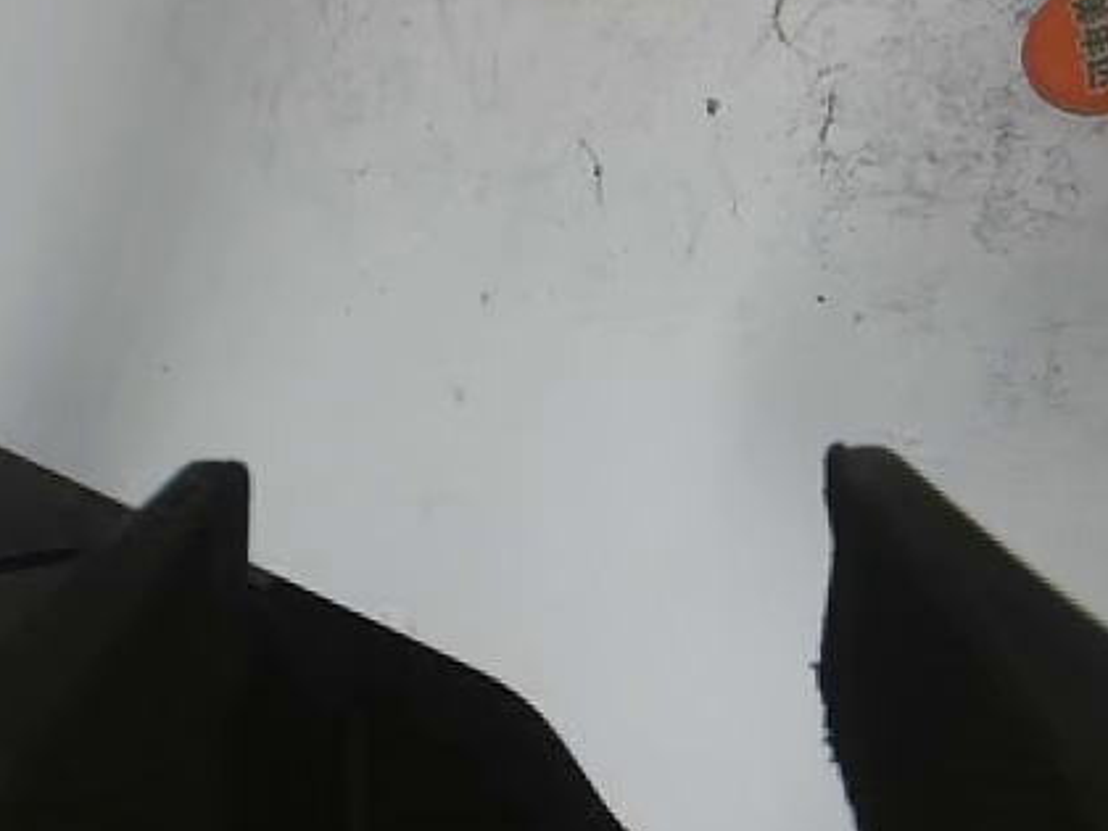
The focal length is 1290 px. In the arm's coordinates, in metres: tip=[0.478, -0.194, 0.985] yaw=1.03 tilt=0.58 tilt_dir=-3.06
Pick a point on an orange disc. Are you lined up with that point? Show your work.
Orange disc: at (1096, 46)
Spot straight below the gripper: (827, 419)
Gap right in the picture ≈ 0.061 m
Gap up in the picture ≈ 0.085 m
Picture right, in the arm's axes = (cos(yaw), sin(yaw)) = (cos(1.03), sin(1.03)) = (0.515, 0.857)
Picture up, in the arm's axes = (-sin(yaw), cos(yaw)) = (-0.857, 0.515)
Move = gap right × picture right + gap up × picture up = 0.061 × (0.515, 0.857) + 0.085 × (-0.857, 0.515) = (-0.041, 0.096) m
New position = tip + move = (0.478, -0.194) + (-0.041, 0.096) = (0.437, -0.098) m
Length of the move = √((-0.041)² + 0.096²) = 0.104 m
Lined up (within 0.02 m)? 0.104 ≥ 0.02, so no
